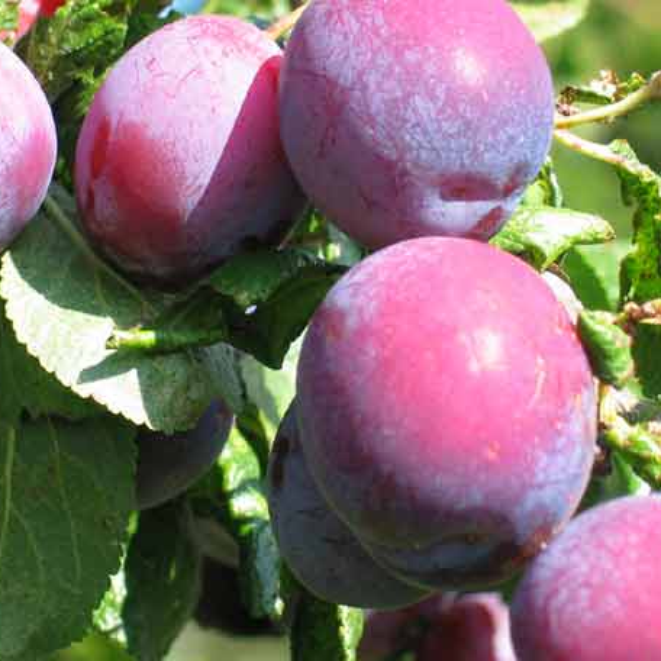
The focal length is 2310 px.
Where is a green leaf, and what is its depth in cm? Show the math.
Pixel: (84, 323)
Edge pixels: (18, 239), (189, 428)
Apparent size = √((189 - 18)² + (428 - 239)²) = 255 px
Real size ≈ 4.3 cm
Depth = focal length × real size / apparent size = 2310 × 4.3 / 255 = 39.0 cm
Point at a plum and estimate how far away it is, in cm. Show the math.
Pixel: (448, 409)
Edge pixels: (416, 241), (480, 586)
Apparent size = √((480 - 416)² + (586 - 241)²) = 351 px
Real size ≈ 5.3 cm
Depth = focal length × real size / apparent size = 2310 × 5.3 / 351 = 34.9 cm
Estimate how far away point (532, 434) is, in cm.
34.5
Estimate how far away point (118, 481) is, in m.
0.405
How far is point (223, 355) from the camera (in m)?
0.409
